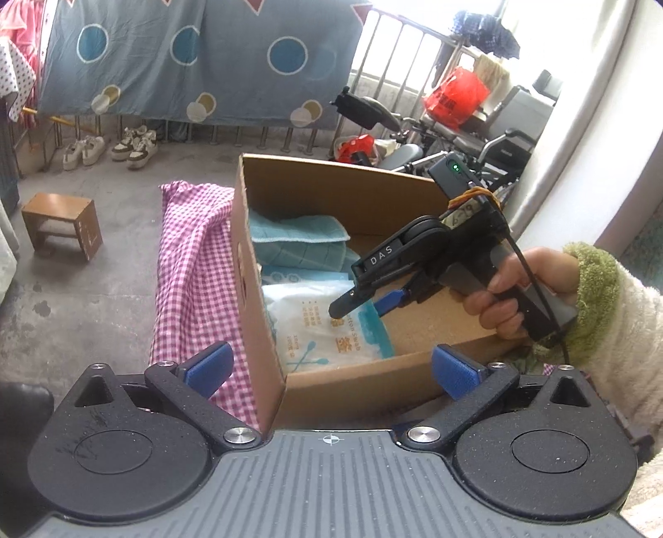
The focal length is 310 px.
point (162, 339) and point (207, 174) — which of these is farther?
point (207, 174)

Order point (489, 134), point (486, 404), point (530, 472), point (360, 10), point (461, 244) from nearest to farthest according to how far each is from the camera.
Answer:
1. point (530, 472)
2. point (486, 404)
3. point (461, 244)
4. point (360, 10)
5. point (489, 134)

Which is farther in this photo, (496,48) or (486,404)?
(496,48)

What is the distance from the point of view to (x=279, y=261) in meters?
0.333

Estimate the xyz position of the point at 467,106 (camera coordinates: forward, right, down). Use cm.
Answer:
(118.3, 61.3, -75.9)

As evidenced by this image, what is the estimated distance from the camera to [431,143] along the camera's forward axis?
1476mm

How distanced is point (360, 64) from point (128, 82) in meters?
1.211

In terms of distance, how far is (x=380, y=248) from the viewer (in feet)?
0.807

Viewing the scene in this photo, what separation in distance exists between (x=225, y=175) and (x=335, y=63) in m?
0.802

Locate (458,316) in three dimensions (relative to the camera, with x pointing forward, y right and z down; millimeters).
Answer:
(402, 173, 60)

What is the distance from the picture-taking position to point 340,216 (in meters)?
0.427

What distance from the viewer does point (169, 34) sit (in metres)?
0.970

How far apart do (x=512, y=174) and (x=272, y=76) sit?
122.0 cm

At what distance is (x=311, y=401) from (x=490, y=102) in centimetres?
206.5

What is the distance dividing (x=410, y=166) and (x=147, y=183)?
3.567 feet

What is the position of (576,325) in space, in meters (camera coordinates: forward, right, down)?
(0.201, 0.206, 0.044)

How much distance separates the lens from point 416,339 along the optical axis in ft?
1.151

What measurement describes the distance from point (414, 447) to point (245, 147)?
176.2cm

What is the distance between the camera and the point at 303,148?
1.726m

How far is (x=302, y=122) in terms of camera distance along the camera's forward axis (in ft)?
5.066

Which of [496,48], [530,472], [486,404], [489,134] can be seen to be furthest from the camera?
[489,134]

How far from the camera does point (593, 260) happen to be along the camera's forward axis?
0.199 metres

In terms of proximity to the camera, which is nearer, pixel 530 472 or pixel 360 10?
pixel 530 472
